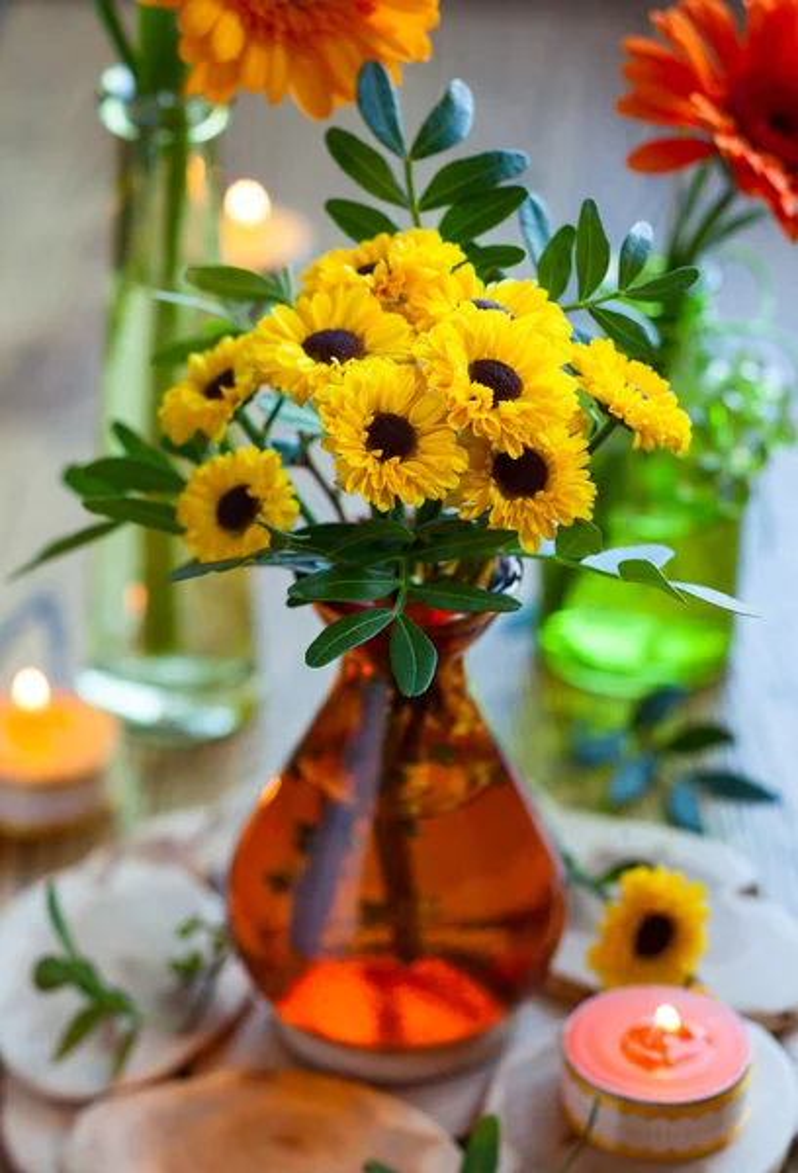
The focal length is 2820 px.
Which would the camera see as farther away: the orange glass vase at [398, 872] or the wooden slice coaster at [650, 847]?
the wooden slice coaster
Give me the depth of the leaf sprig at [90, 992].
67.8 centimetres
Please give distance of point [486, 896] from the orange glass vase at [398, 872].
2.2 centimetres
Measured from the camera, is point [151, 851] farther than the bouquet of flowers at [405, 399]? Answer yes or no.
yes
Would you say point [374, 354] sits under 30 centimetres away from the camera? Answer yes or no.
no
